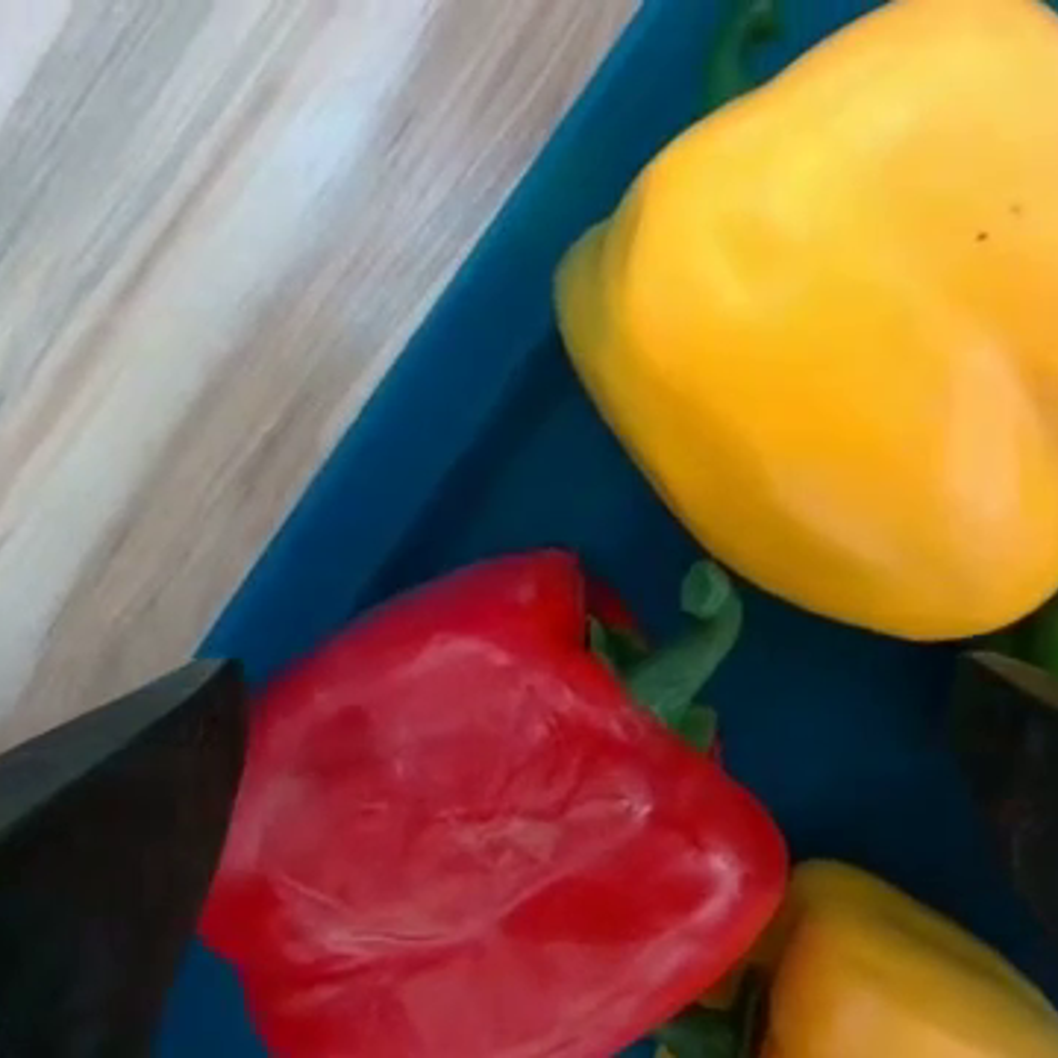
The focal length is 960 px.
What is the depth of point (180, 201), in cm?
18.0
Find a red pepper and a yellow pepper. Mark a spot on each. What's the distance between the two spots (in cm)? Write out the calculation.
Red pepper: at (477, 824), depth ≈ 12.2 cm
Yellow pepper: at (930, 310), depth ≈ 10.7 cm
Offset across the image ≈ 8.1 cm
Depth offset = 12.2 - 10.7 = 1.5 cm
Distance = sqrt(offset across the image^2 + depth offset^2) = sqrt(8.1^2 + 1.5^2) = 8.2 cm
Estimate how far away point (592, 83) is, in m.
0.17
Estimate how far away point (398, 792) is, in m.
0.12
